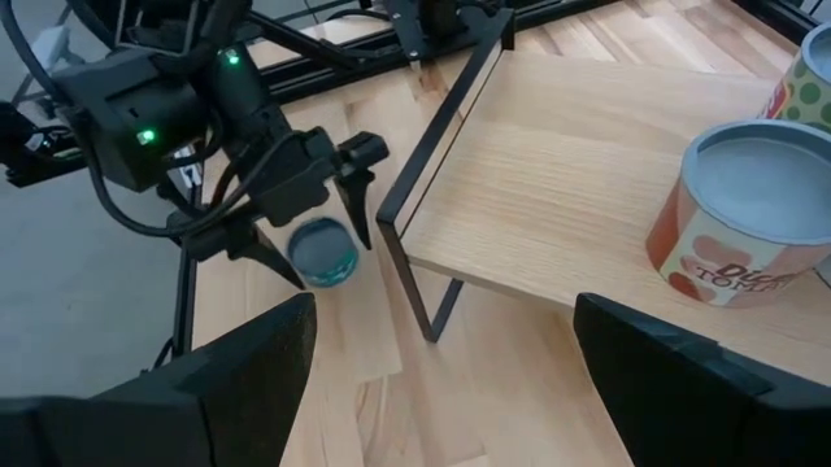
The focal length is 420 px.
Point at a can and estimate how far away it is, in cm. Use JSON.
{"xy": [740, 235], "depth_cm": 15.6}
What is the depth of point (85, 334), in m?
1.427
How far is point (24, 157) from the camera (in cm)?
55.8
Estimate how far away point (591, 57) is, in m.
0.534
